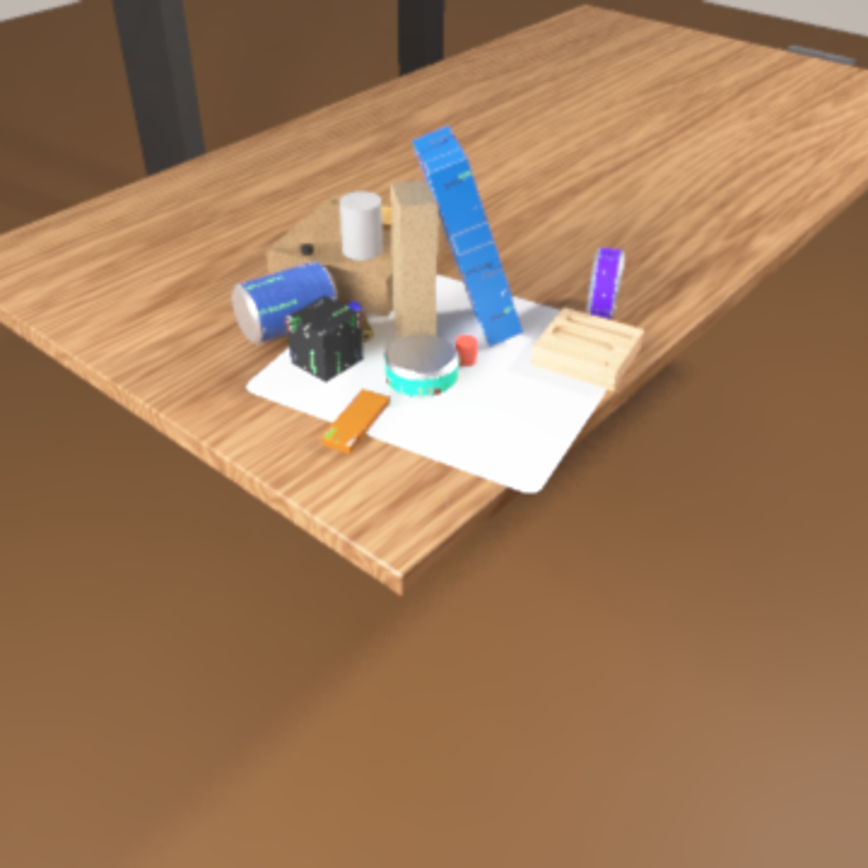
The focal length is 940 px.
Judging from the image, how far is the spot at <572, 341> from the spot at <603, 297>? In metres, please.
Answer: roughly 0.071m
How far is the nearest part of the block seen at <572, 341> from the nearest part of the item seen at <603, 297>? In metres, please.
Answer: roughly 0.010m
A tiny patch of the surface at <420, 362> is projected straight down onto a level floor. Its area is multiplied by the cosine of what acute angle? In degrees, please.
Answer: roughly 2°
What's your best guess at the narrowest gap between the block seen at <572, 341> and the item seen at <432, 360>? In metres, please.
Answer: roughly 0.088m
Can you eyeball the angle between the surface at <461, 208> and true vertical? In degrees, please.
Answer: roughly 0°
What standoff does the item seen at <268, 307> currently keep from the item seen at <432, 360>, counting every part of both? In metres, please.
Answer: roughly 0.102m
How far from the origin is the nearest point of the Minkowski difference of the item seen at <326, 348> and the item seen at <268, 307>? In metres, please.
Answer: roughly 0.017m
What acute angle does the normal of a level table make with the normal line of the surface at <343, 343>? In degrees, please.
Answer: roughly 90°
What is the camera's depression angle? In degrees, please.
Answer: roughly 40°
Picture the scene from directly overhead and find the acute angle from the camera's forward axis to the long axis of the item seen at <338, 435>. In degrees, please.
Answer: roughly 24°
